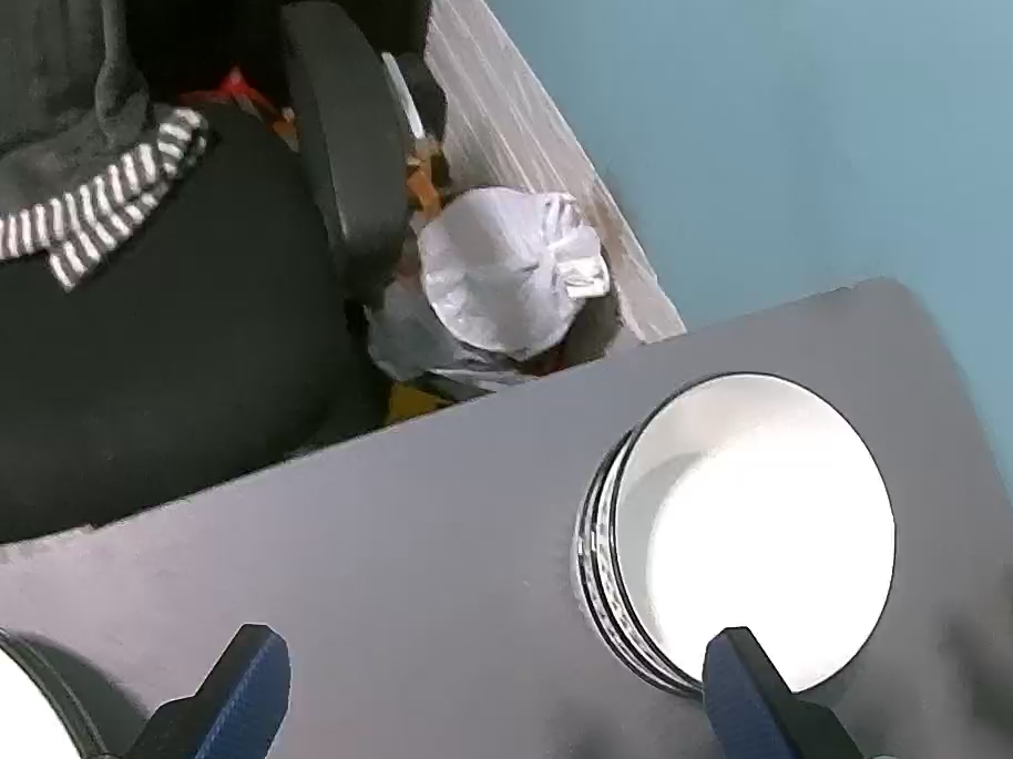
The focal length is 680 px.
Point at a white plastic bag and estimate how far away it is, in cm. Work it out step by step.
Location: (511, 264)
Opposite edges: (462, 195), (562, 338)
Span in pixels = √((562 - 462)² + (338 - 195)²) = 174 px
Actual span ≈ 19.3 cm
Depth = focal length · actual span / span in pixels = 680 · 19.3 / 174 = 75.4 cm
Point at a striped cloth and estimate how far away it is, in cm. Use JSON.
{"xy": [81, 224], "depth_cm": 51.2}
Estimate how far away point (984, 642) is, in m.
0.316
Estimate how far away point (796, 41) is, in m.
0.370
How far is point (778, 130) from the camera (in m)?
0.429
